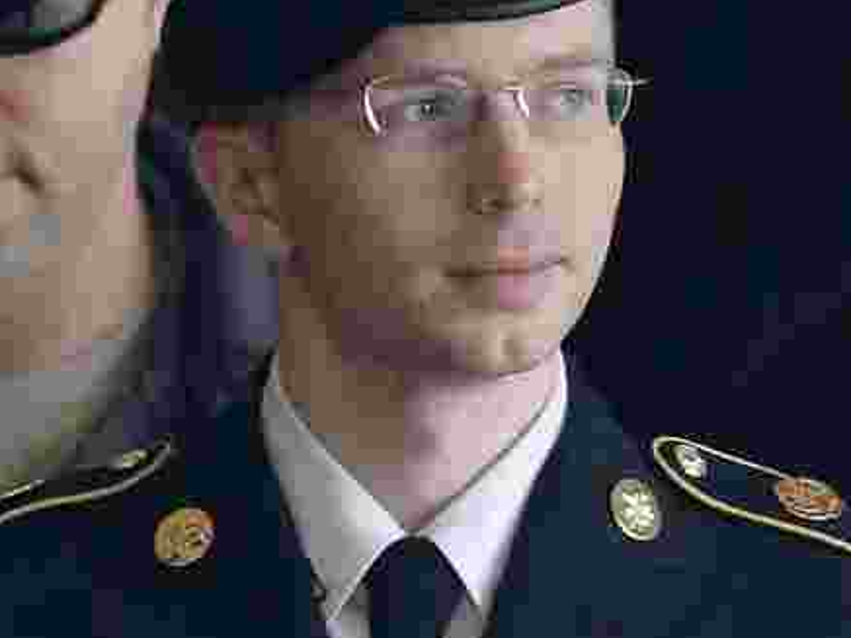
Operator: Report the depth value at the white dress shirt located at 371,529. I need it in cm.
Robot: 231.3cm
